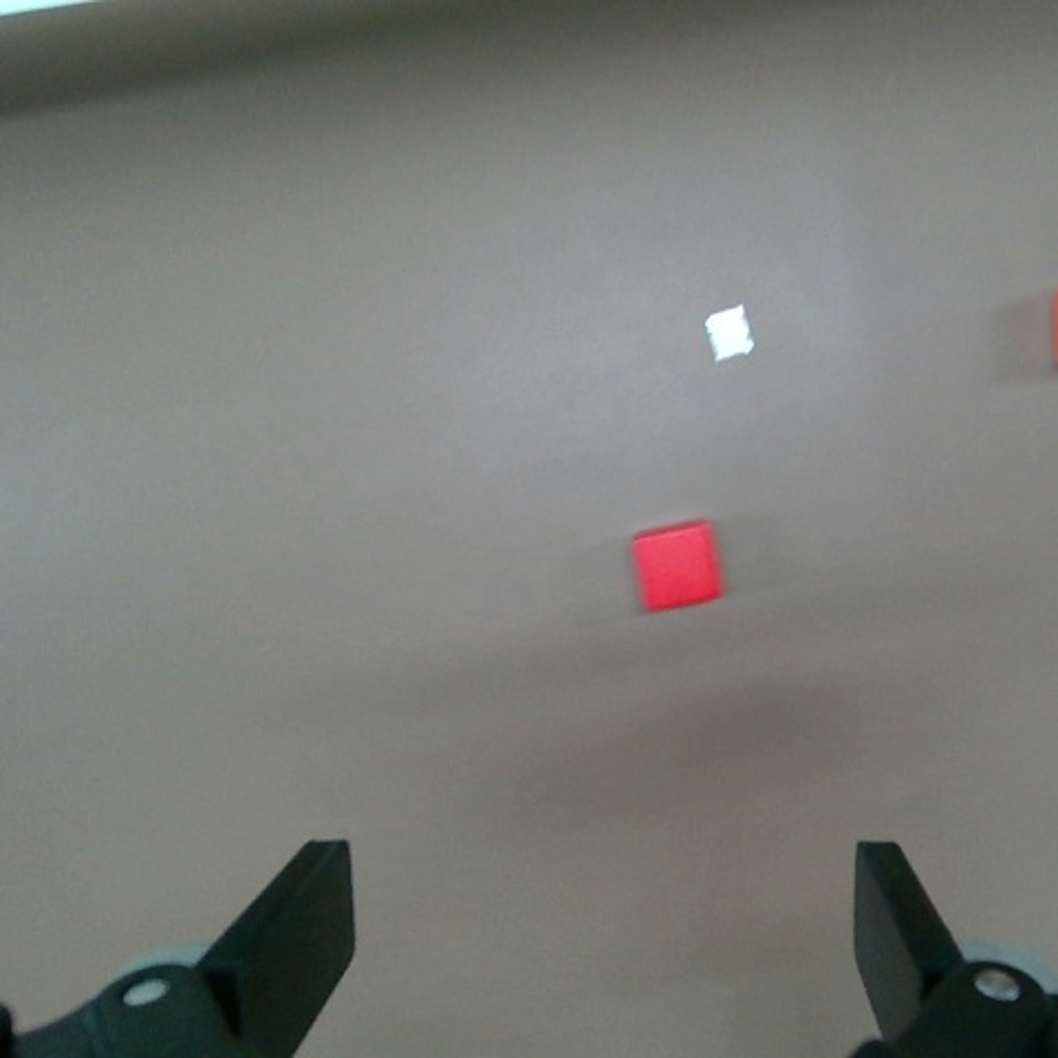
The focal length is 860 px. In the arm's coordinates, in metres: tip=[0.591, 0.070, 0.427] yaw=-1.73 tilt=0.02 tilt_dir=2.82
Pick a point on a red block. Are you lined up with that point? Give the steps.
Red block: at (675, 563)
Where the gripper would land: (646, 568)
Error right in the image ≈ 0.019 m
Error up in the image ≈ 0.003 m
Image right, in the arm's axes = (cos(yaw), sin(yaw)) = (cos(-1.73), sin(-1.73)) = (-0.159, -0.987)
Image up, in the arm's axes = (-sin(yaw), cos(yaw)) = (0.987, -0.159)
Move = error right · image right + error up · image up = 0.019 · (-0.159, -0.987) + 0.003 · (0.987, -0.159) = (0.000, -0.019) m
Goal = tip + move = (0.591, 0.070) + (0.000, -0.019) = (0.591, 0.051) m
Distance to move = √(0.000² + (-0.019)²) = 0.019 m
Lined up (within 0.02 m)? 0.019 < 0.02, so yes
